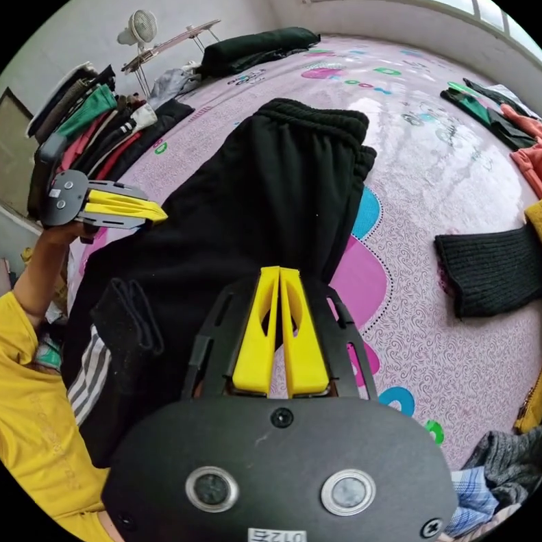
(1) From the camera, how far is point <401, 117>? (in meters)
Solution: 0.288
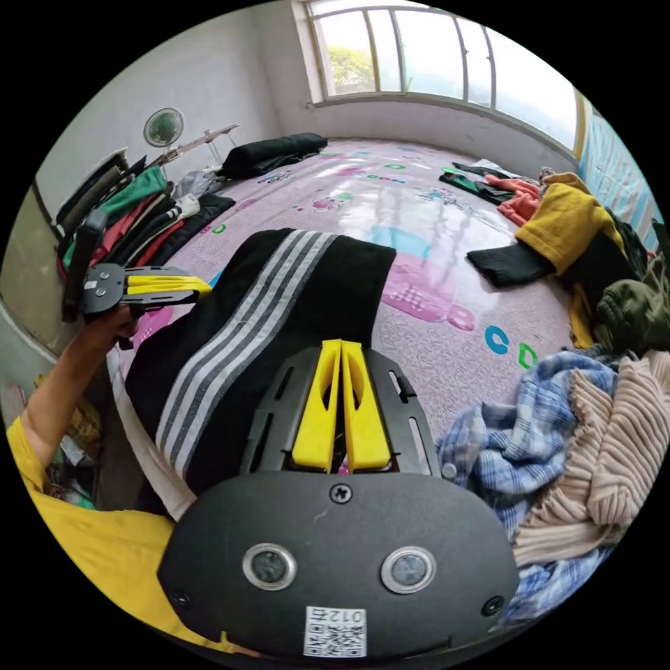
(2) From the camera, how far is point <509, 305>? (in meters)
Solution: 0.286
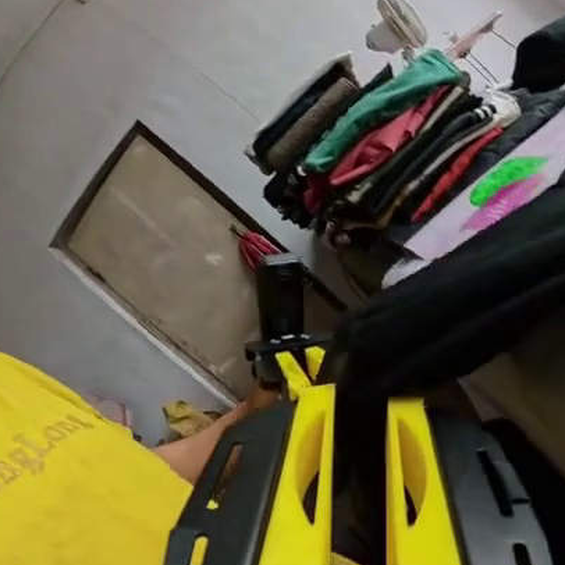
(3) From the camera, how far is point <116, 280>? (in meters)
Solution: 2.705
